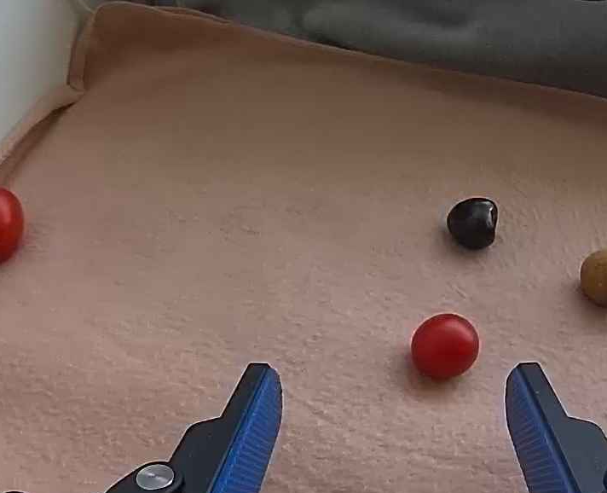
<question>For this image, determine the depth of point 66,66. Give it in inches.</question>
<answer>Approx. 11.9 in.</answer>
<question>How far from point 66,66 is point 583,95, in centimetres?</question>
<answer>Approx. 36.4 cm.</answer>
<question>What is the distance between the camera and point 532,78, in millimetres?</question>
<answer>Approx. 334 mm.</answer>
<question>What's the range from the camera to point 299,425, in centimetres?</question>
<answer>Approx. 16.9 cm.</answer>
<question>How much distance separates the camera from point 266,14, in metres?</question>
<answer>Approx. 0.352 m.</answer>
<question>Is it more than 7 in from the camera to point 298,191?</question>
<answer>Yes.</answer>
